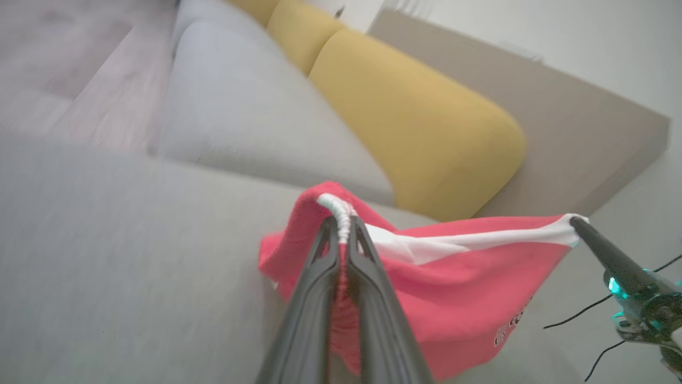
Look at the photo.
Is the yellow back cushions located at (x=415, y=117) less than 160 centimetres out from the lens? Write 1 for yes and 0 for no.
1
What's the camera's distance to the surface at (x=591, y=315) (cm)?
83.8 centimetres
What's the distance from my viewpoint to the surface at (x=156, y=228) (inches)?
8.2 inches
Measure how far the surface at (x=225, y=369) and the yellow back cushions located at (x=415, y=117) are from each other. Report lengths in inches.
32.4 inches
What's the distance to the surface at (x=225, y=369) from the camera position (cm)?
15.8 centimetres
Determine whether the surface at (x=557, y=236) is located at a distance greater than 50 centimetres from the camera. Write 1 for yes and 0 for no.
0
